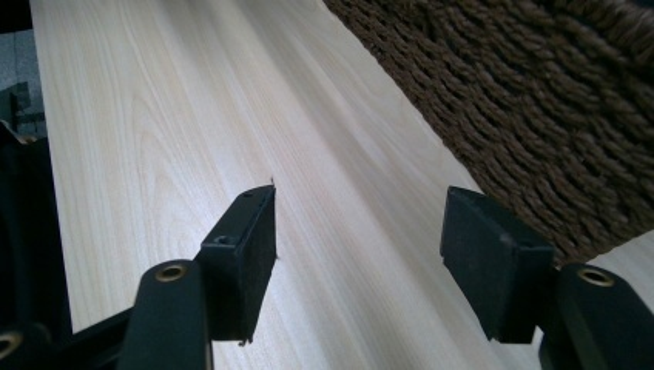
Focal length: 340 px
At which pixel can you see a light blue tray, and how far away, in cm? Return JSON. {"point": null, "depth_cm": null}
Which object has the greater depth, the basket at (540,100) or the point at (108,136)? Return JSON. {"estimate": "point at (108,136)"}
